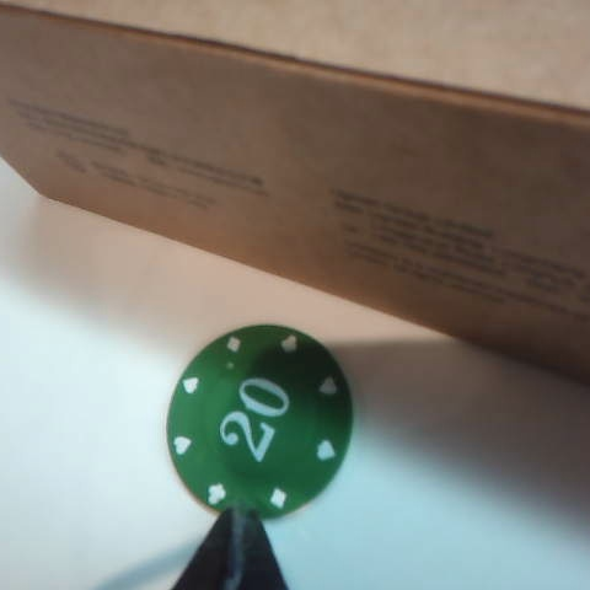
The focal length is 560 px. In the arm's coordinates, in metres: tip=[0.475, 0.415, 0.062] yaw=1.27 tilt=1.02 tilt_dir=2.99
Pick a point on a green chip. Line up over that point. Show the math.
Green chip: pixel (258, 419)
Where the gripper would land: (260, 516)
Offset right in the image ~ -0.002 m
Offset up in the image ~ 0.018 m
Image right, in the arm's axes = (cos(yaw), sin(yaw)) = (cos(1.27), sin(1.27)) = (0.296, 0.955)
Image up, in the arm's axes = (-sin(yaw), cos(yaw)) = (-0.955, 0.296)
Move = offset right * image right + offset up * image up = -0.002 * (0.296, 0.955) + 0.018 * (-0.955, 0.296) = (-0.018, 0.003) m
New position = tip + move = (0.475, 0.415) + (-0.018, 0.003) = (0.457, 0.418) m
Distance to move = sqrt((-0.018)**2 + 0.003**2) = 0.018 m
Lined up before the move (within 0.02 m)? 0.018 < 0.02, so yes
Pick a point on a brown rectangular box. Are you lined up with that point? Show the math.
Brown rectangular box: pixel (385, 186)
Where the gripper would land: (260, 516)
Offset right in the image ~ 0.030 m
Offset up in the image ~ 0.036 m
Image right, in the arm's axes = (cos(yaw), sin(yaw)) = (cos(1.27), sin(1.27)) = (0.296, 0.955)
Image up, in the arm's axes = (-sin(yaw), cos(yaw)) = (-0.955, 0.296)
Move = offset right * image right + offset up * image up = 0.030 * (0.296, 0.955) + 0.036 * (-0.955, 0.296) = (-0.025, 0.039) m
New position = tip + move = (0.475, 0.415) + (-0.025, 0.039) = (0.450, 0.454) m
Distance to move = sqrt((-0.025)**2 + 0.039**2) = 0.046 m
Lined up (within 0.02 m)? 0.046 >= 0.02, so no
